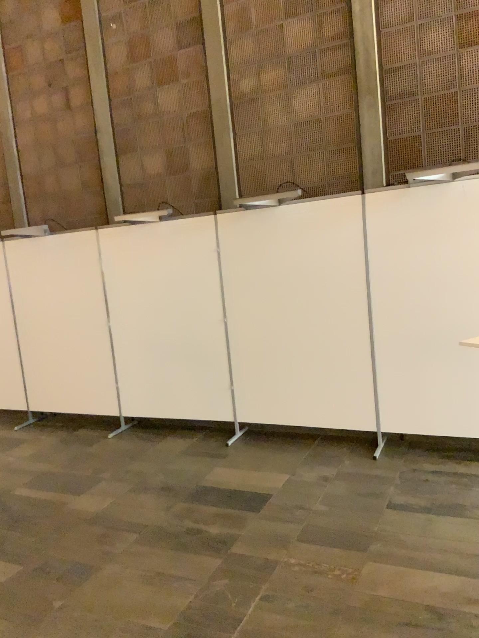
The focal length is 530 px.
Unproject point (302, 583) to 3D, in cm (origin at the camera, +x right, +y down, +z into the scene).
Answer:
(30, 130, 255)

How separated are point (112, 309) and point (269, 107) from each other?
7.43ft

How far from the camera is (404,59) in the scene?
12.6 ft

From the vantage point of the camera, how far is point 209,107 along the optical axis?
451 cm

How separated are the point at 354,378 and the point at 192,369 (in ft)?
4.73

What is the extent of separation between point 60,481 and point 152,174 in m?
2.74

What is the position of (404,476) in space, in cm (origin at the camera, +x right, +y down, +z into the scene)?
(111, 110, 357)

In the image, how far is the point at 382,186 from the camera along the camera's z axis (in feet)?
13.0

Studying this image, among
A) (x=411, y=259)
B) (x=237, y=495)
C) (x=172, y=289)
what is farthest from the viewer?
(x=172, y=289)

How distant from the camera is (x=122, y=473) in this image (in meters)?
4.04

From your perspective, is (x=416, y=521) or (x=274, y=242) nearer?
(x=416, y=521)

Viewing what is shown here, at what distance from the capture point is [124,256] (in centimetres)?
484

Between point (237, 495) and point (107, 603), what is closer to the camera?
point (107, 603)

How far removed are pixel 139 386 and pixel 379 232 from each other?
259 cm

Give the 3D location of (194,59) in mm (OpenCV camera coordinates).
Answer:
(-371, -2138, 4516)

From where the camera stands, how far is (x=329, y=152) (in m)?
4.17

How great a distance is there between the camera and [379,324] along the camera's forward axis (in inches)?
156

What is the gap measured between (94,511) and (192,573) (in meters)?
1.04

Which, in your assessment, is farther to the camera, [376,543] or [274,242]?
[274,242]

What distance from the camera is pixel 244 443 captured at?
4.45m

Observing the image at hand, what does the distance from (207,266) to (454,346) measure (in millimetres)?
2035

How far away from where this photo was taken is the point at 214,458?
4.19 meters

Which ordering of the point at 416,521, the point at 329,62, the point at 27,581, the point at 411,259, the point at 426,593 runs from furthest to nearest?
the point at 329,62 > the point at 411,259 > the point at 416,521 > the point at 27,581 > the point at 426,593
